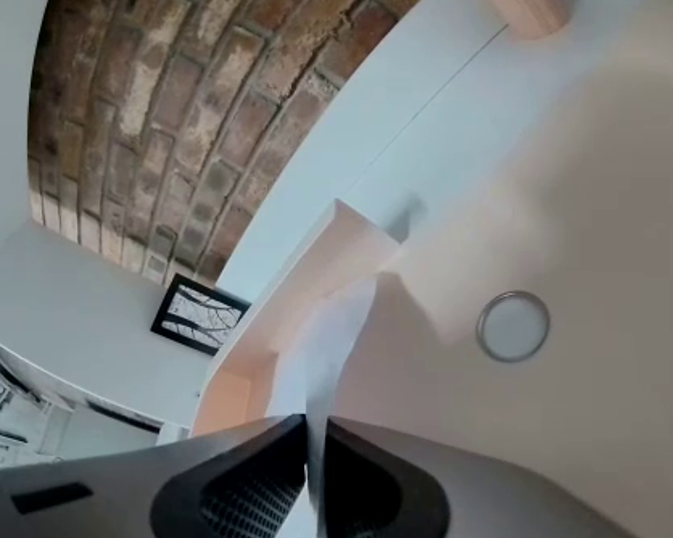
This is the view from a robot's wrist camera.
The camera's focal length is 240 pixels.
From the viewpoint of this photo, pixel 493,455 is 2.6 inches away.
The distance from the camera to pixel 168,240 comes out to 17.0 inches.
Measured from the camera, pixel 103,414 is 50.1 inches away.
Pixel 258,445 lies at roughly 2.7 inches from the camera.
In camera coordinates, pixel 184,137 has a depth of 12.4 inches.
